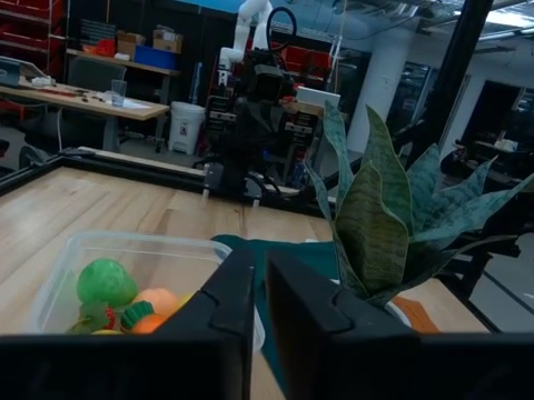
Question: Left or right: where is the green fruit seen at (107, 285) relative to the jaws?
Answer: left

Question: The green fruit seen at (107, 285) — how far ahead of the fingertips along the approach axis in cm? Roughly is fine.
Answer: 19 centimeters

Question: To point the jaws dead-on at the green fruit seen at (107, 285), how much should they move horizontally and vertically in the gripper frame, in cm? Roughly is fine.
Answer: 12 centimeters left / 13 centimeters down

